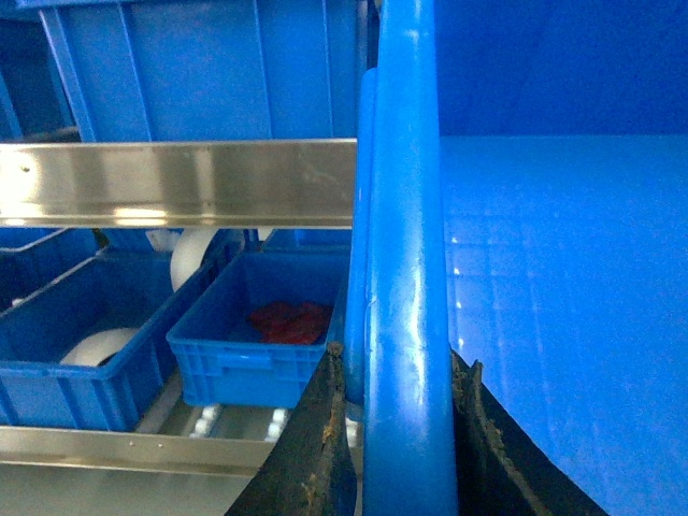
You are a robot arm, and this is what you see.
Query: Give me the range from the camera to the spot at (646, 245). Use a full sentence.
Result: The depth of the spot at (646, 245) is 26cm.
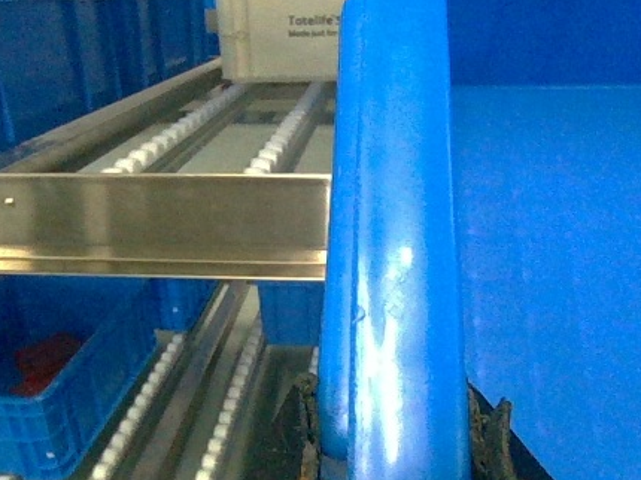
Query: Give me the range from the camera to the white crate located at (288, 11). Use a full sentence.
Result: The depth of the white crate located at (288, 11) is 119cm.
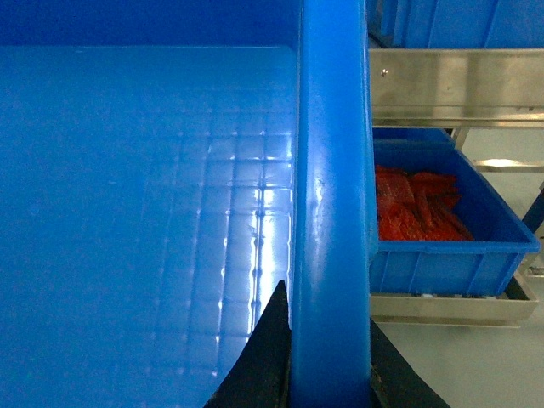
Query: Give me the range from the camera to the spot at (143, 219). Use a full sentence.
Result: The depth of the spot at (143, 219) is 25cm.
